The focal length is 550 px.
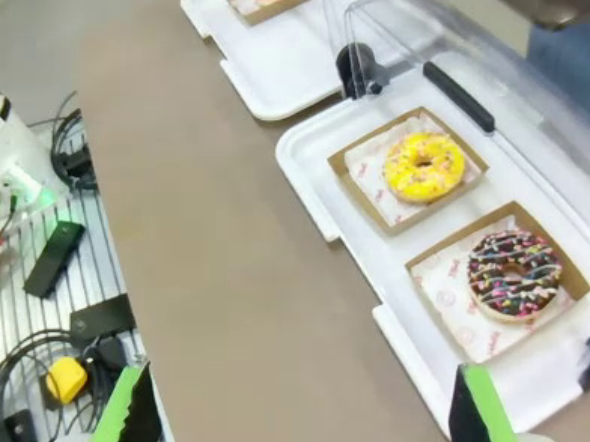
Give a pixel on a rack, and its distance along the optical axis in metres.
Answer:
[23,308], 0.874 metres

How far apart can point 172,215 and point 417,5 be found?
1.310 ft

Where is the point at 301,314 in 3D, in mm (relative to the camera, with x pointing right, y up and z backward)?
(7, -100, -576)

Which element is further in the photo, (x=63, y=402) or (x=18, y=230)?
(x=18, y=230)

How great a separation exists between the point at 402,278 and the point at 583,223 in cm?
23.5

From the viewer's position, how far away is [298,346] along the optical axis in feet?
1.825

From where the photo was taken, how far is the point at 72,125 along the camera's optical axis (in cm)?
107.7

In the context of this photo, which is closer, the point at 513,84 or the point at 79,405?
the point at 513,84

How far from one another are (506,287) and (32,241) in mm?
846

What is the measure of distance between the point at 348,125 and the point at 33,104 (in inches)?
92.28

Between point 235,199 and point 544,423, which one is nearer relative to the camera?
point 544,423

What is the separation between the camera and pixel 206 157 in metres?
0.745

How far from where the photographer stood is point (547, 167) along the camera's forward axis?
1.251ft

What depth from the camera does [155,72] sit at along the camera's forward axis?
0.895 metres

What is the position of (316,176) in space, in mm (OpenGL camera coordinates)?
(27, 54, -665)

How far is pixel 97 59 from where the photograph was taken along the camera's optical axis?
98.1cm

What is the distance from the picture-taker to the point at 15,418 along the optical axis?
0.732 m

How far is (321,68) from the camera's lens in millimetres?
778
